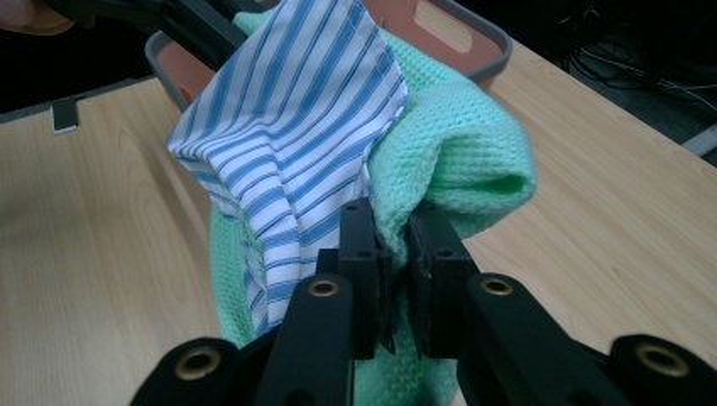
depth at point <388, 332> ... 8.5 cm
point <342, 249> z distance from camera ... 7.6 cm
d(point <585, 19>, point <132, 141>) ... 179.5 cm
point <132, 141> range from camera ... 35.2 cm
nearest pick (point <675, 134>, point <32, 251>) ... Point <32, 251>
sensor-to-point <582, 127> distance ... 38.6 cm
depth of point <585, 19> ... 151.9 cm
